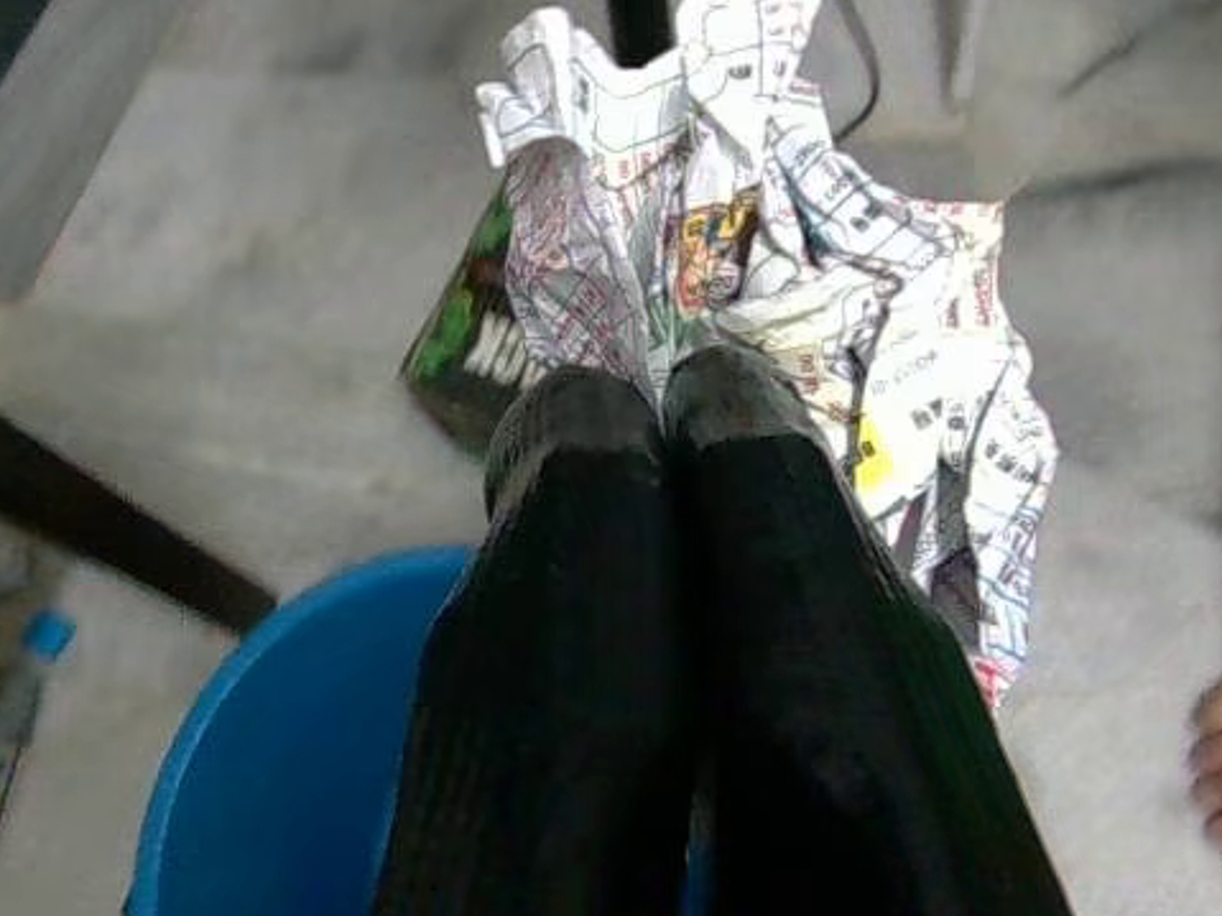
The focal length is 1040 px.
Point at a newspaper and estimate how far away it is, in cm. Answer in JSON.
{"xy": [687, 205], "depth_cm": 11.2}
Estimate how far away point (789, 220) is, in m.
0.117
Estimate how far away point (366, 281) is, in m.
0.884
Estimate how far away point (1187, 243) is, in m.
0.809
